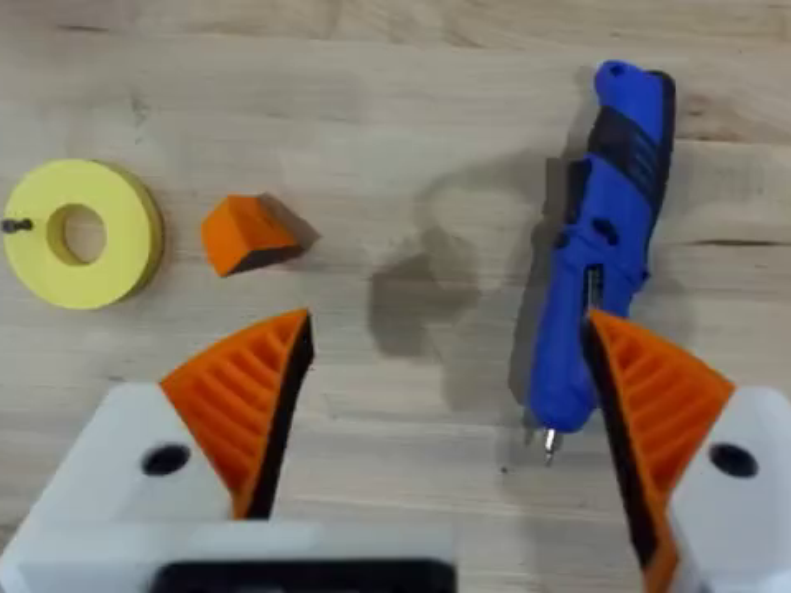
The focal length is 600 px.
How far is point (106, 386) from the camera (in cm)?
38.3
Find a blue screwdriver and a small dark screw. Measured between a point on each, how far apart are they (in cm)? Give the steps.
Blue screwdriver: pixel (599, 247), depth ~ 32.2 cm
Small dark screw: pixel (18, 226), depth ~ 34.7 cm
Gap across the image ~ 32.8 cm
Depth gap = 34.7 - 32.2 = 2.5 cm
Straight-line distance = sqrt(gap across the image**2 + depth gap**2) = sqrt(32.8**2 + 2.5**2) = 32.9 cm
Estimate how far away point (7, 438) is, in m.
0.389
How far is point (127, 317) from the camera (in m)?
0.376
